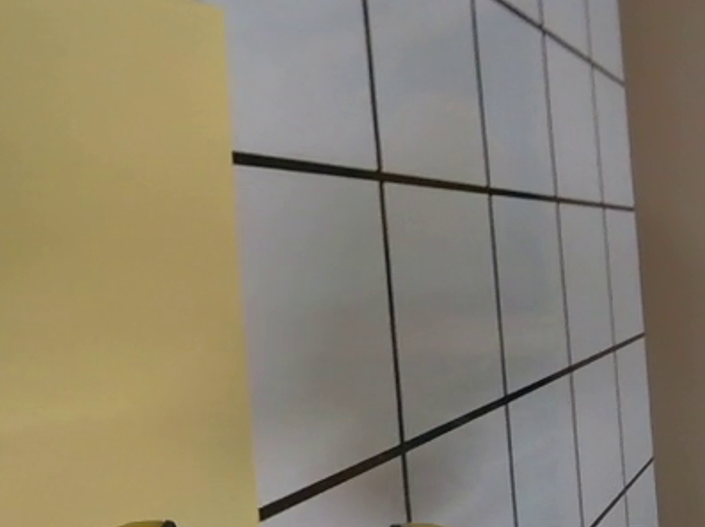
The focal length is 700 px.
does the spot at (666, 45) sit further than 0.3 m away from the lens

yes

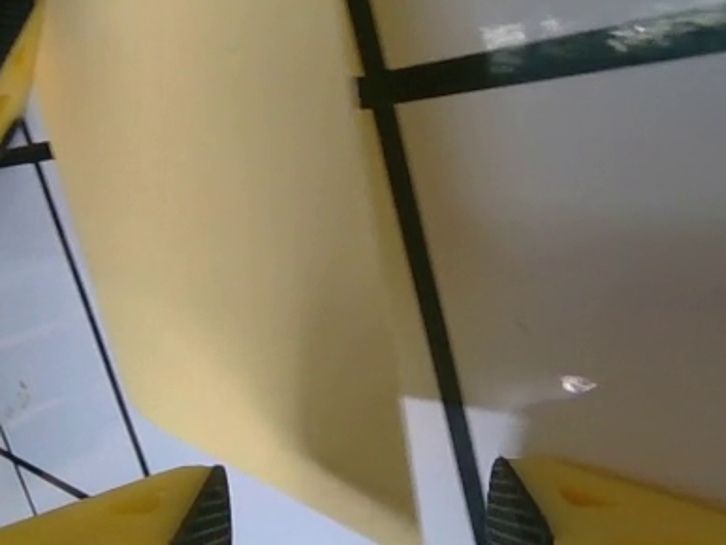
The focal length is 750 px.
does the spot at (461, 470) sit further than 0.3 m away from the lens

no

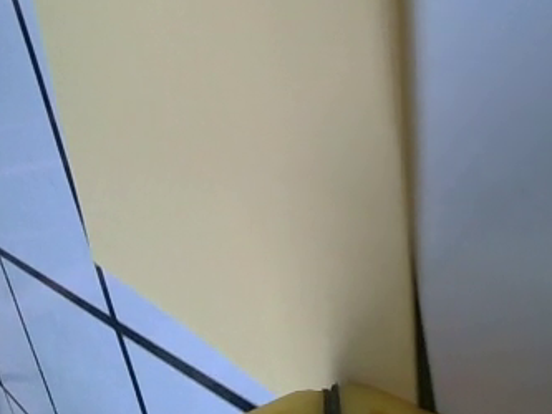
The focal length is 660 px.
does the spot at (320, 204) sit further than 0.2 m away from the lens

no

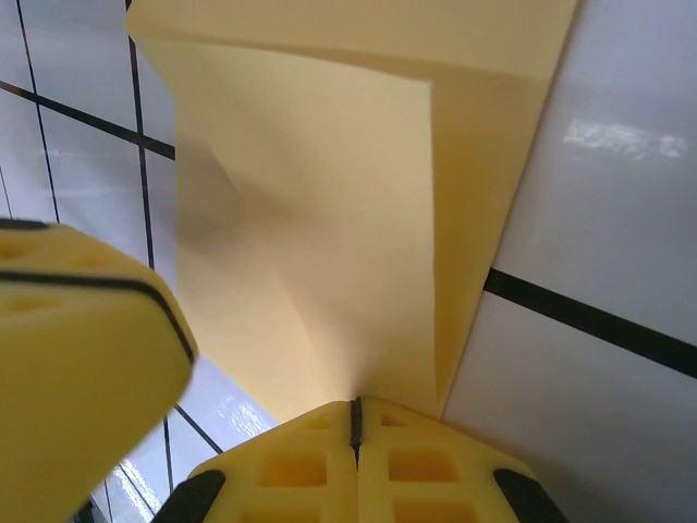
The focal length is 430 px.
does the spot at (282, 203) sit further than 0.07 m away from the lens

yes

